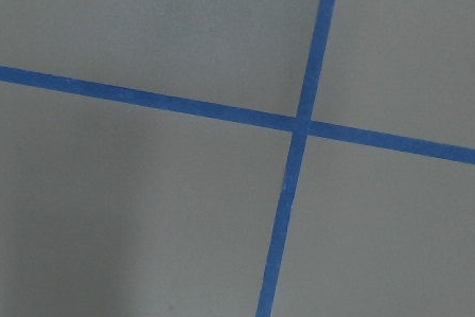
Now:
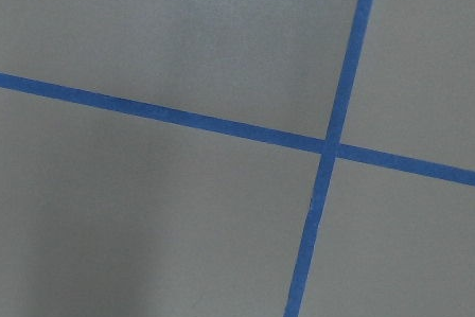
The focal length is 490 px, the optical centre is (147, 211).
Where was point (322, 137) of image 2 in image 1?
[294, 114]
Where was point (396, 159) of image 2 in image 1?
[368, 135]
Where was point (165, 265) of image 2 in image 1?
[137, 252]
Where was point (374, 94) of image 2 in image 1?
[345, 69]
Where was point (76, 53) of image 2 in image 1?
[37, 35]
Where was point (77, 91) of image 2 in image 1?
[39, 75]
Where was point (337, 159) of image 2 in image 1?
[309, 137]
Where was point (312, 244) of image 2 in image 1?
[286, 225]
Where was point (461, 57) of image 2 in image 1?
[433, 28]
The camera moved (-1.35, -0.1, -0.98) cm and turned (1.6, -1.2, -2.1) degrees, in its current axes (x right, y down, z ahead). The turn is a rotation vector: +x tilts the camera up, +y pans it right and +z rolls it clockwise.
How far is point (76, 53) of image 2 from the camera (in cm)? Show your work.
Match in image 1: (37, 35)
Lens distortion: small
With the camera's turn undone = (37, 35) rotated by (-1.6, 1.2, 2.1) degrees = (55, 47)
Disparity in x = 55 - 76 = -21 px
Pixels from centre = 55 - 147 = -92 px
Depth = (focal length × move right - pixels from centre × move ahead) / disparity = (490 × (-1.35) - (-92) × (-0.98)) / (-21) = (-661.5 - 90.16) / (-21) = -751.66 / (-21) = 35.8 cm
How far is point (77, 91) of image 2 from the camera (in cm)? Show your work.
Match in image 1: (39, 75)
Lens distortion: small
With the camera's turn undone = (39, 75) rotated by (-1.6, 1.2, 2.1) degrees = (55, 87)
Disparity in x = 55 - 77 = -22 px
Pixels from centre = 55 - 147 = -92 px
Depth = (focal length × move right - pixels from centre × move ahead) / disparity = (490 × (-1.35) - (-92) × (-0.98)) / (-22) = (-661.5 - 90.16) / (-22) = -751.66 / (-22) = 34.2 cm
